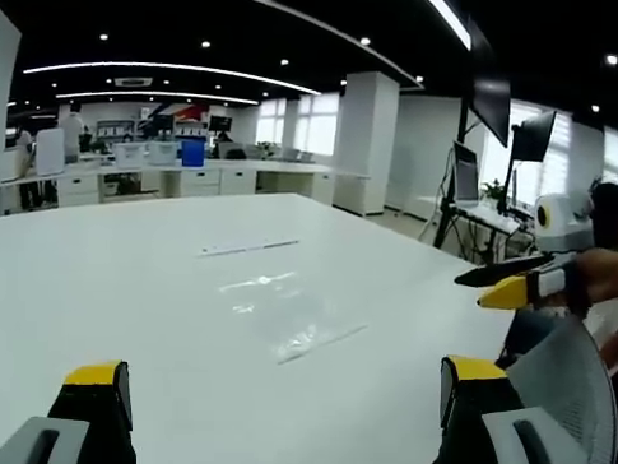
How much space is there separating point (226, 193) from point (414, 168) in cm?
385.7

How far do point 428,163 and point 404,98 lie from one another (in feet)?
4.974

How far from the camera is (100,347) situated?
254 mm

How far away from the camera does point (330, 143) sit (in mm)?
5579

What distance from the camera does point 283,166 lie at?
3.586 m

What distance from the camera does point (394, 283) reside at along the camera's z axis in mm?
592

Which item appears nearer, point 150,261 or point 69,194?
point 150,261

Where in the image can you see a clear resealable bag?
(282, 307)

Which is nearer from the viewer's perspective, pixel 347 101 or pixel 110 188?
pixel 110 188

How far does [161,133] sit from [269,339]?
676.5cm

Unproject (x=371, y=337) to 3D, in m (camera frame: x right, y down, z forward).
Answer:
(0.102, 0.165, 0.398)

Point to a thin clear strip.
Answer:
(250,247)

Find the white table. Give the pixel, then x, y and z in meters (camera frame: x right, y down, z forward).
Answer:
[59, 290], at (-0.452, 0.105, 0.325)

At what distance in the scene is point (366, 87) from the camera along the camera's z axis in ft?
14.164

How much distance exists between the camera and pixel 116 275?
426 mm

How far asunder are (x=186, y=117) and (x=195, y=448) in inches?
279.37

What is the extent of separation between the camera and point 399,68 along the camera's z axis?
3867mm

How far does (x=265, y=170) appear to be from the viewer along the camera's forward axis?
9.474 ft

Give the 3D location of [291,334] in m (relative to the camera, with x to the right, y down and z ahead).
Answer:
(-0.024, 0.152, 0.379)

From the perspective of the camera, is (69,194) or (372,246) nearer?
(372,246)
